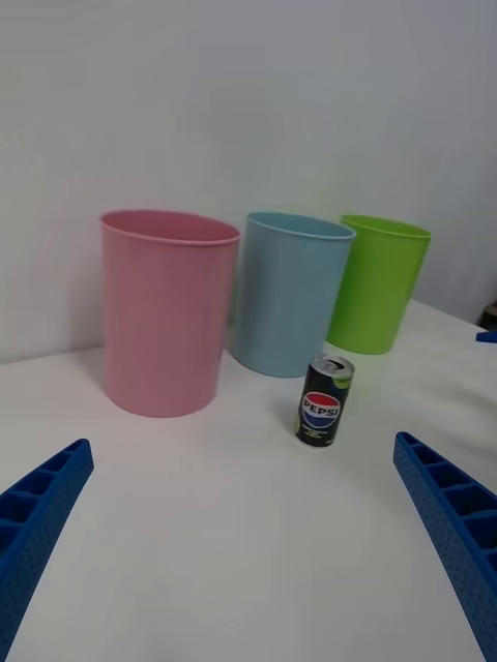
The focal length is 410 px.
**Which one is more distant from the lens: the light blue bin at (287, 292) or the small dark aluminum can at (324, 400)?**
The light blue bin

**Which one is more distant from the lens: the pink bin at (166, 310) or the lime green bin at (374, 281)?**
The lime green bin

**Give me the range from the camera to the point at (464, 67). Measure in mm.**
Approximately 809mm

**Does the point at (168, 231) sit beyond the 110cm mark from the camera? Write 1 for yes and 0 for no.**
0

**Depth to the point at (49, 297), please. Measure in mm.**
Approximately 530mm

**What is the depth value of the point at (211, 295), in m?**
Approximately 0.434m

